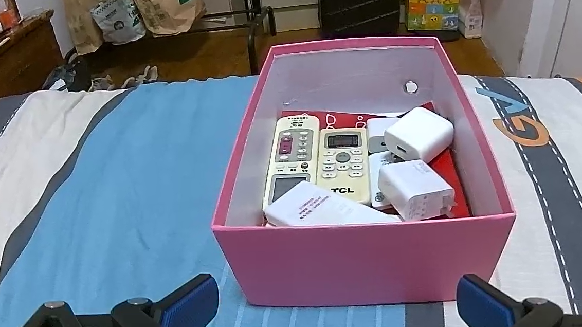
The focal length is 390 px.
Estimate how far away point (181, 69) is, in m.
1.577
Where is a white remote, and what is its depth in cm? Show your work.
Pixel: (344, 155)
Endpoints: (318, 168), (368, 165)
Size in the image = √((368 − 318)² + (168 − 165)²) = 50 px
Real size ≈ 5.2 cm
Depth = focal length × real size / size in the image = 390 × 5.2 / 50 = 40.6 cm
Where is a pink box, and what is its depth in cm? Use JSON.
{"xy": [406, 261], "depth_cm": 27.4}
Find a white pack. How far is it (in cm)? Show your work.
Pixel: (415, 189)
Endpoints: (383, 194), (450, 186)
Size in the image = √((450 − 383)² + (194 − 186)²) = 67 px
Real size ≈ 6.2 cm
Depth = focal length × real size / size in the image = 390 × 6.2 / 67 = 36.1 cm
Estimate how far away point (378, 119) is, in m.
0.452
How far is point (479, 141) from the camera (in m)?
0.307
